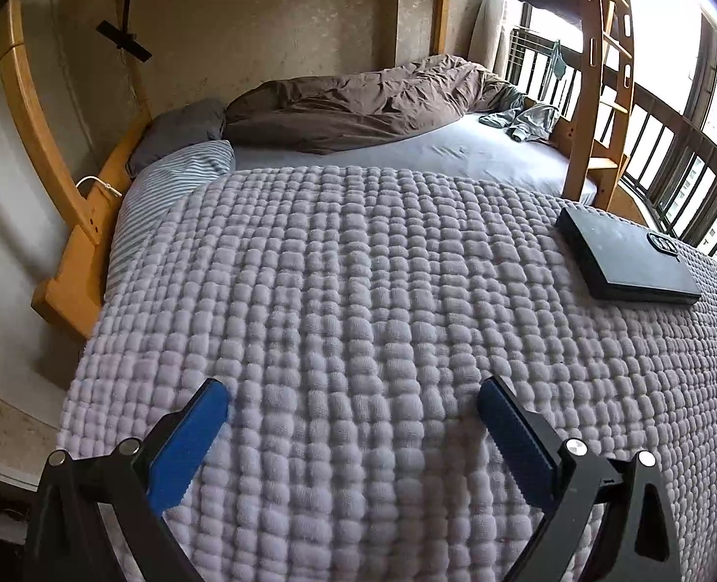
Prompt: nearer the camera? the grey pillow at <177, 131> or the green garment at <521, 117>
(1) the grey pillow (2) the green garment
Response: 1

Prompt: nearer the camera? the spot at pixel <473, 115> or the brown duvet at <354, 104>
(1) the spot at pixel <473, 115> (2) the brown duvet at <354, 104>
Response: 2

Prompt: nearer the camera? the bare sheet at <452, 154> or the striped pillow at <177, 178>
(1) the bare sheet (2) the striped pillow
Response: 2

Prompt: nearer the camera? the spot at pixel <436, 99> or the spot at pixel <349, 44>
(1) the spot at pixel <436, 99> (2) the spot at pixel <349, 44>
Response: 1

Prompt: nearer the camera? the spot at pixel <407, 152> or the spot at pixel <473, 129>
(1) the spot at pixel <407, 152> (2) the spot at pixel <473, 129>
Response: 1

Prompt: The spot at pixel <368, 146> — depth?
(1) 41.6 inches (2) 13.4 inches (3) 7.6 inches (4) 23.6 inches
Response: 1

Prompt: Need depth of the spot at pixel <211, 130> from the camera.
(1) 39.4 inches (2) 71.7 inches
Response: 1

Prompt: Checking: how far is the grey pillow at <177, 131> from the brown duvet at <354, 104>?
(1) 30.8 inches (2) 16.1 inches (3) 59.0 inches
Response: 1

